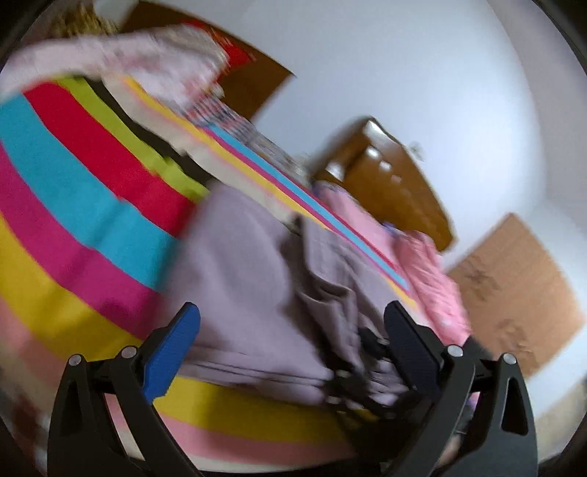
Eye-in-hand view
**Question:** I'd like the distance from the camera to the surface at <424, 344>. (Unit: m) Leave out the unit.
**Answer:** 0.07

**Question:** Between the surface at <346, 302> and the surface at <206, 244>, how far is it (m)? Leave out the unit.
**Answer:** 0.14

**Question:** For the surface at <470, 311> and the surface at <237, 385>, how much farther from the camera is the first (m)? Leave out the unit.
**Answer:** 1.87

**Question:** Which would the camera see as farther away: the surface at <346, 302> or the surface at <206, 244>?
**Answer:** surface at <346, 302>

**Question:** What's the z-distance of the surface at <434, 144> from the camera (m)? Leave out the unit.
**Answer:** 1.58

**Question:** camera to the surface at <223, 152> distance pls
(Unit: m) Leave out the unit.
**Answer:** 0.37

